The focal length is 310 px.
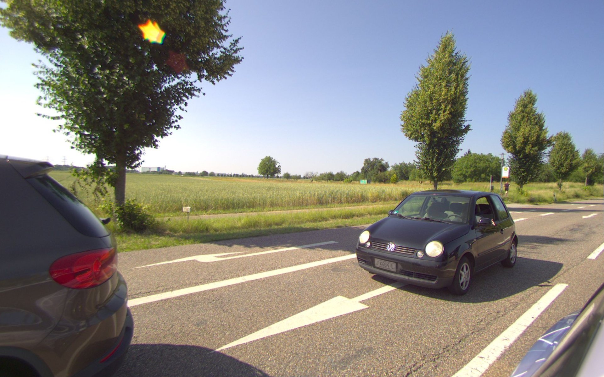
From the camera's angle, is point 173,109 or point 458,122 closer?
point 173,109

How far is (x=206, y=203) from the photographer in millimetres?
16344

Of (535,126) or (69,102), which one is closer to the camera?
(69,102)

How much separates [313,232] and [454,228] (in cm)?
552

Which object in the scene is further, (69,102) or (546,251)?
(69,102)

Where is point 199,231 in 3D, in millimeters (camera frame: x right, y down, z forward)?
(-3232, 1458, 10227)

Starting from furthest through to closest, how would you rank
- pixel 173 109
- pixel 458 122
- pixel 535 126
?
1. pixel 535 126
2. pixel 458 122
3. pixel 173 109

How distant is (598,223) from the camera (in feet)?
42.3

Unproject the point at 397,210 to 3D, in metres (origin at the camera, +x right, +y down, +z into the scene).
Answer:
(1.83, 0.45, 5.76)

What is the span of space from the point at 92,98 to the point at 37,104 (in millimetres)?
1283

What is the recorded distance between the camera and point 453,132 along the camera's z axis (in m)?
20.3

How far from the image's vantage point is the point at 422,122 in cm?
2002

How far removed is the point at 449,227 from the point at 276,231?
5.96m

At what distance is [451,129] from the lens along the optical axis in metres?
19.9

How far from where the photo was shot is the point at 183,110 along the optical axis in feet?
30.2

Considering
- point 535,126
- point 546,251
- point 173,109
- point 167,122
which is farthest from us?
point 535,126

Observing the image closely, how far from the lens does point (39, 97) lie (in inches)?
324

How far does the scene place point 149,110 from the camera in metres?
9.07

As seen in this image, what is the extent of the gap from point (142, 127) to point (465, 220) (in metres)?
7.74

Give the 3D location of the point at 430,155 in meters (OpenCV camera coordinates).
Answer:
(8.83, -1.91, 20.77)

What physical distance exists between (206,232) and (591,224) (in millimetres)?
15090

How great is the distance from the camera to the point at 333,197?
22637 millimetres

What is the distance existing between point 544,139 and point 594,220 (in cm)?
2225
